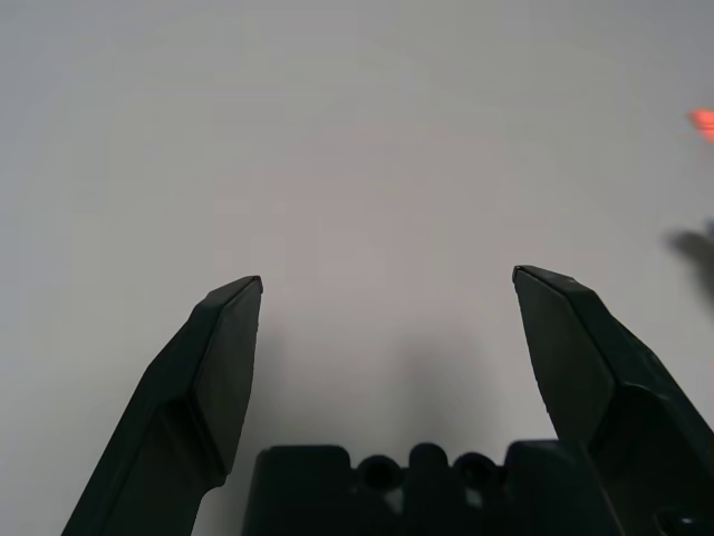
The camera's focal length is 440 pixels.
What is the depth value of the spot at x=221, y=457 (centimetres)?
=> 8.6 cm.
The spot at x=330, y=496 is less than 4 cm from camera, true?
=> No.
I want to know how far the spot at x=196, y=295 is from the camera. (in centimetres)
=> 20.3 cm.
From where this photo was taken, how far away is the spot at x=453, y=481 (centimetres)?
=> 6.1 cm.
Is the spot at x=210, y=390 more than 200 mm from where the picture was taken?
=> No.
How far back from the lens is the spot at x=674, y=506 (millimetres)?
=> 66 mm.
